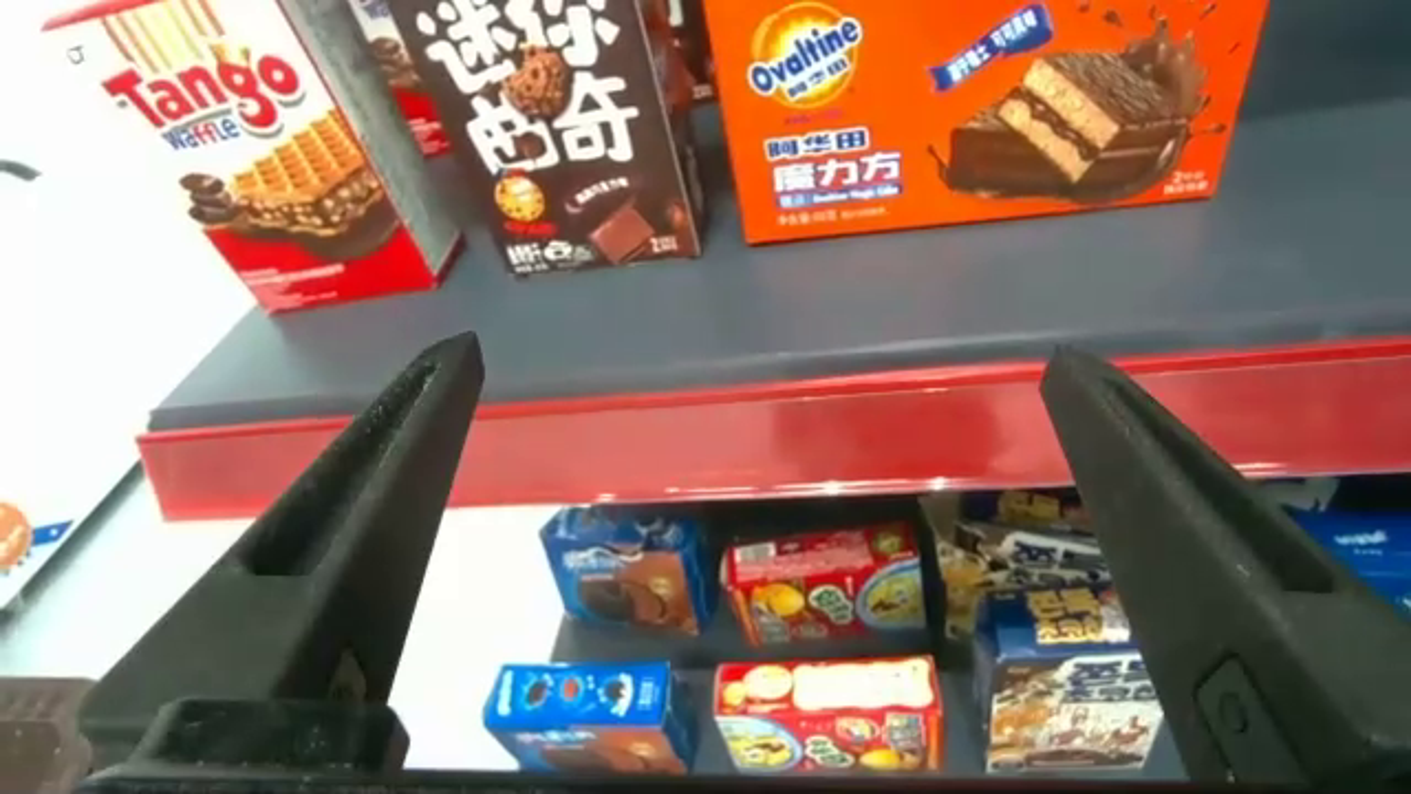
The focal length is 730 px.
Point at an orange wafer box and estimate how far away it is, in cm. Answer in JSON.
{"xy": [929, 113], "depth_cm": 25.5}
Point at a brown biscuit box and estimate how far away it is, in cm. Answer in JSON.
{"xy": [556, 78], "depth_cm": 25.8}
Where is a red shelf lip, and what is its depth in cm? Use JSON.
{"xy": [1295, 409], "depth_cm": 21.0}
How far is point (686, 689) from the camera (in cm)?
59.1
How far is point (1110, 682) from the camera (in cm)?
42.0
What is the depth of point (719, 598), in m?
0.649
